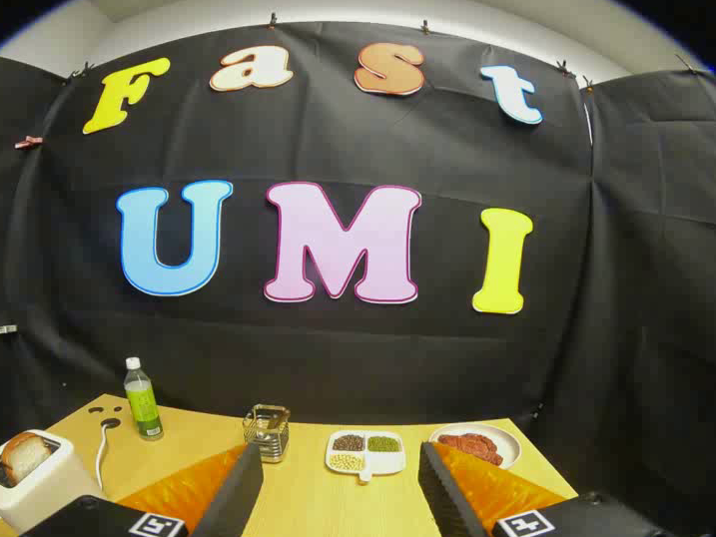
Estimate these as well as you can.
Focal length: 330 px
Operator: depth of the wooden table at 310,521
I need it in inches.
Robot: approx. 13.9 inches
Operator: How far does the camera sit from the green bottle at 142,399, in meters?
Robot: approx. 0.523 meters
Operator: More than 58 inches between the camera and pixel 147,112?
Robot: nope
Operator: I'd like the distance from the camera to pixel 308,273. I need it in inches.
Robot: approx. 29.8 inches
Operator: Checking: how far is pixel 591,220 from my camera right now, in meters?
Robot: approx. 0.827 meters
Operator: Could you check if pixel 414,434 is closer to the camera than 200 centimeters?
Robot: yep
